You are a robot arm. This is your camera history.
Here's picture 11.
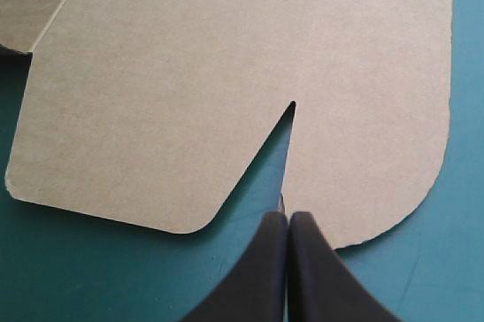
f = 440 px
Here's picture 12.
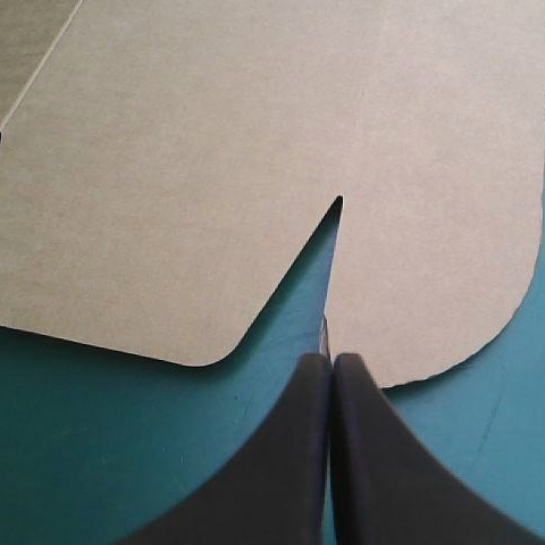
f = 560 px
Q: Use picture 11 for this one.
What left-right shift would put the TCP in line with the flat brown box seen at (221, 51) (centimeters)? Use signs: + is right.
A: -4.5
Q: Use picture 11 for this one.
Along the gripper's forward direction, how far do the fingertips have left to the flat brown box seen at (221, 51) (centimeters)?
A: 20.4
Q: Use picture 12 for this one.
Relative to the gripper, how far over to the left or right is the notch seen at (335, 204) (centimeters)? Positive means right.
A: +0.4
